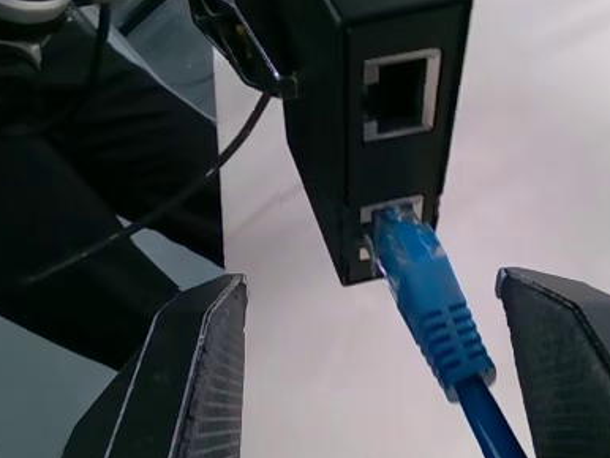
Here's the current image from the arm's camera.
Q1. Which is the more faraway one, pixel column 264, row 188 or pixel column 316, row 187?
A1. Pixel column 264, row 188.

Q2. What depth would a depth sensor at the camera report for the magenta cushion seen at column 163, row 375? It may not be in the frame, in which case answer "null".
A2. null

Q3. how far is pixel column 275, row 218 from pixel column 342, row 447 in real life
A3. About 13.4 cm.

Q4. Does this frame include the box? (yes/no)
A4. Yes.

